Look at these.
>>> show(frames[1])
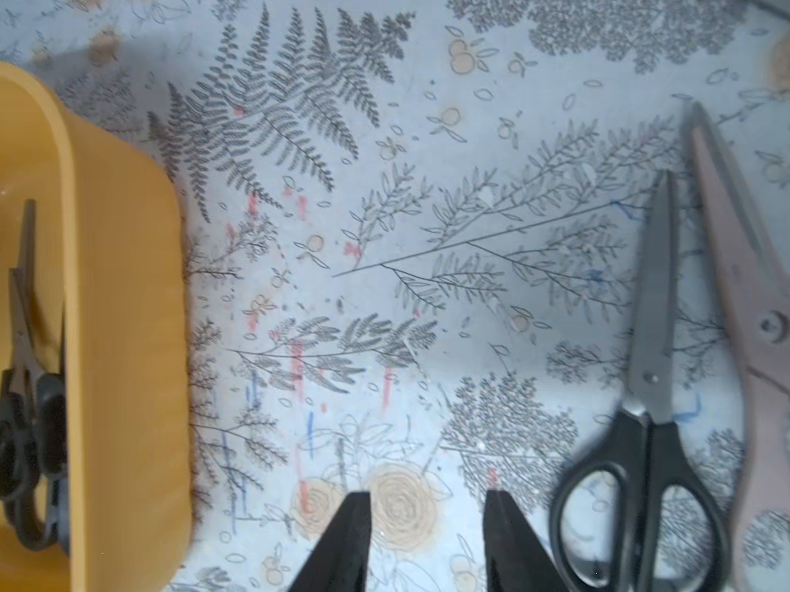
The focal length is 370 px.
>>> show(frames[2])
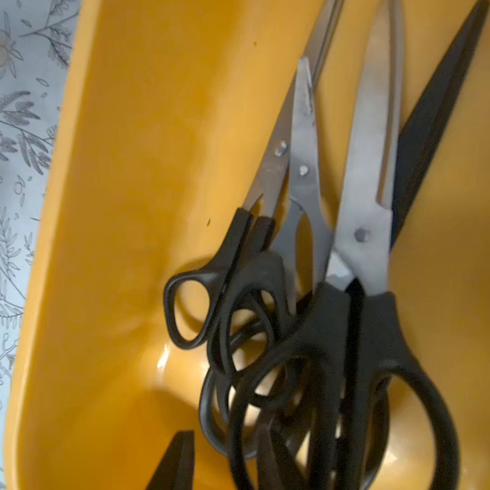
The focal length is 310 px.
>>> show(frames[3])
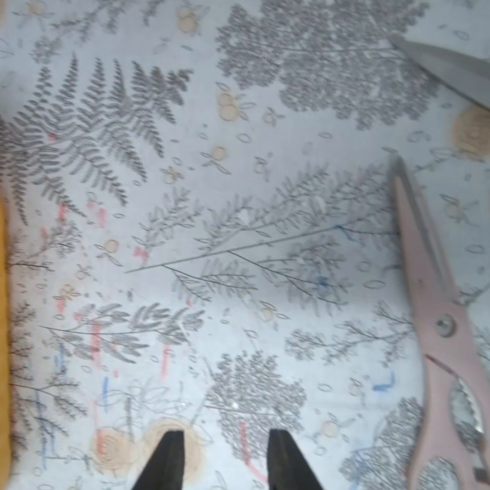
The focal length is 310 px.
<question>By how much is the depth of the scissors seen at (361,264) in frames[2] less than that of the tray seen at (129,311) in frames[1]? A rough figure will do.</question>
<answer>6 cm.</answer>
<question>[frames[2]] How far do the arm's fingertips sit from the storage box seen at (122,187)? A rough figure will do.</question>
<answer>8 cm.</answer>
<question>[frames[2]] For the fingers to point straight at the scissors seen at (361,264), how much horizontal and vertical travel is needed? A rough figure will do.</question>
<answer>Right by 4 cm / up by 5 cm.</answer>
